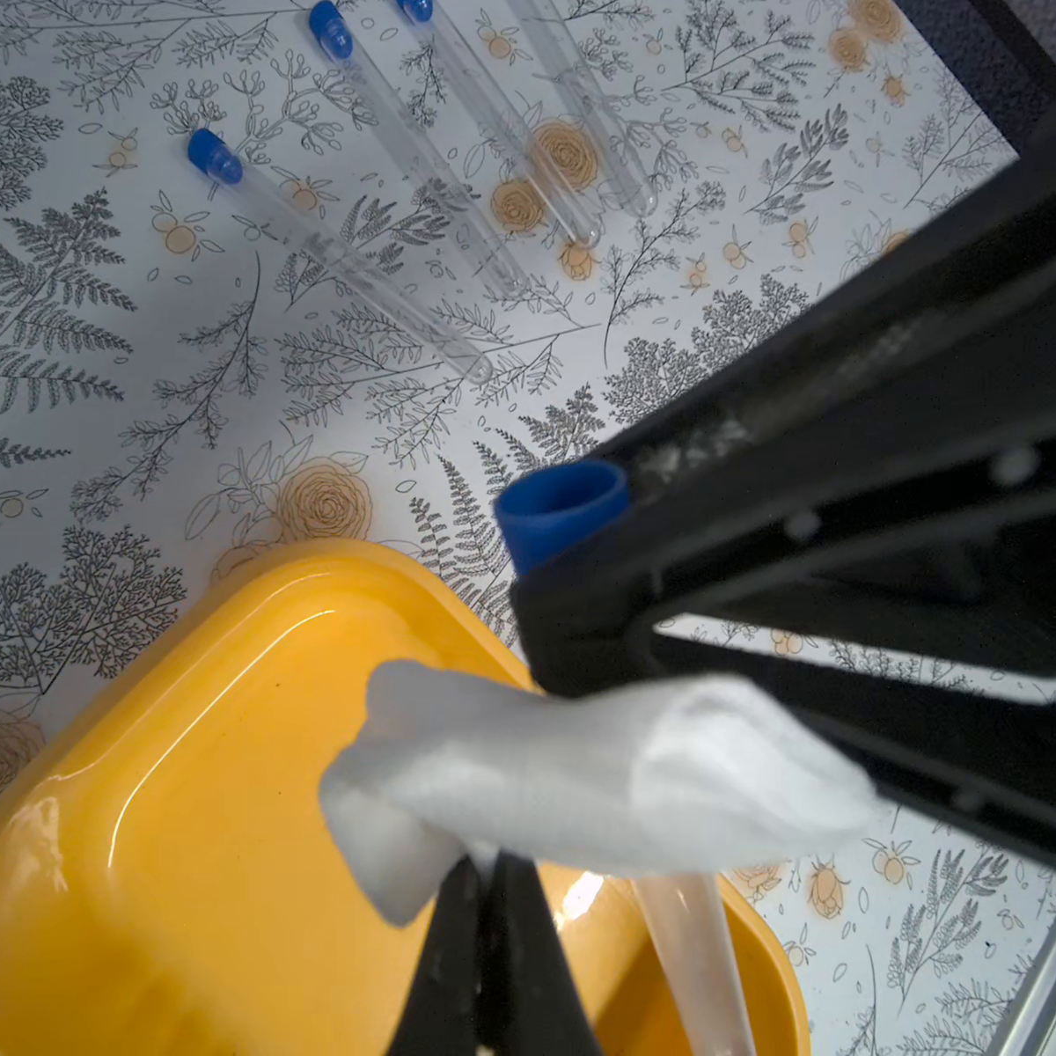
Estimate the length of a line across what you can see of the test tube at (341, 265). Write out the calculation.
True size ≈ 16.1 cm
Edges: (189, 142), (483, 380)
Apparent size = √((483 - 189)² + (380 - 142)²) = 378 px
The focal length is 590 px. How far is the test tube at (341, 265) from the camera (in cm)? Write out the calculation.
Depth = focal length · true size / apparent size = 590 · 16.1 / 378 = 25.1 cm
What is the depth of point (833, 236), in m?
0.345
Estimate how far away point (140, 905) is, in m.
0.211
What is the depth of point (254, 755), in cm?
22.9
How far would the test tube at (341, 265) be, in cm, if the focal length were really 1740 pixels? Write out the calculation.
Depth = focal length · true size / apparent size = 1740 · 16.1 / 378 = 74.1 cm
